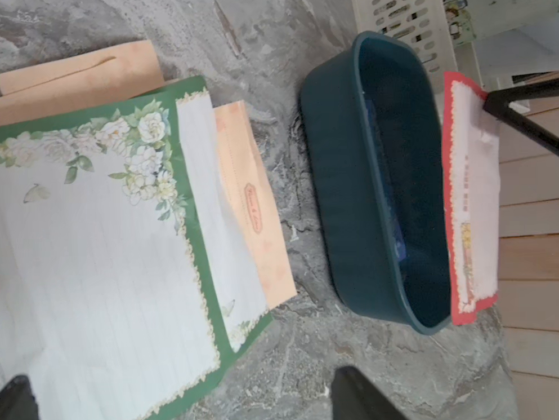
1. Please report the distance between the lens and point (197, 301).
226 mm.
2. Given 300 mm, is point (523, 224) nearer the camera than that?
Nope.
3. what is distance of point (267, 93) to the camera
332 mm.
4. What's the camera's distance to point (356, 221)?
335 mm.
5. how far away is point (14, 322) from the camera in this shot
157 mm.
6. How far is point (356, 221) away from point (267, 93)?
125 mm.
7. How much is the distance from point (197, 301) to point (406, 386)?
301 mm.
